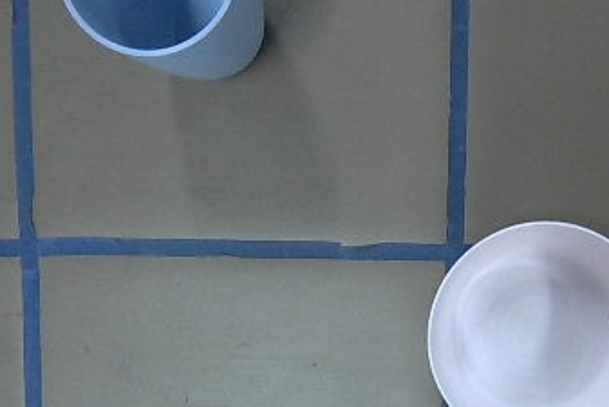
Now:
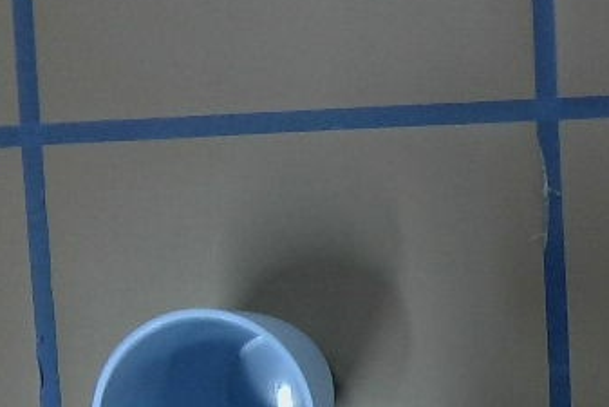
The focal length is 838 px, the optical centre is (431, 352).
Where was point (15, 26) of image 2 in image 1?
out of view
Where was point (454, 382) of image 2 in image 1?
[368, 28]
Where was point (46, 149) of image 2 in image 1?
out of view
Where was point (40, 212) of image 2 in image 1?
out of view
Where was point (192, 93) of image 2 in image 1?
out of view
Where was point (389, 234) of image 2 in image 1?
out of view
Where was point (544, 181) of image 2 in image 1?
out of view
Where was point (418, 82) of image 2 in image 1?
out of view
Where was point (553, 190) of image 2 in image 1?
out of view
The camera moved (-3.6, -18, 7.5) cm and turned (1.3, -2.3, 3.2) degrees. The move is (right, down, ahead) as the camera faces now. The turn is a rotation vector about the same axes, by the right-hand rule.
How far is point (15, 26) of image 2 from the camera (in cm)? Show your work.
Same point in image 1: out of view, so can't triangulate
Depth by eye ≈ 38.3 cm
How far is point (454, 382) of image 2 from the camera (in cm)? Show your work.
Same point in image 1: (368, 28)
Lens distortion: small
Without the rotation = (368, 28) rotated by (-1.3, 2.3, -3.2) degrees = (385, 54)
Shift in y = 54 − 382 = -328 px
Pixels from centre = 54 − 352 = -298 px
Depth = (focal length × move down − pixels from centre × move ahead) / shift = (838 × (-18) − (-298) × 7.5) / (-328) = (-15084 − (-2235)) / (-328) = -12849 / (-328) = 39.2 cm
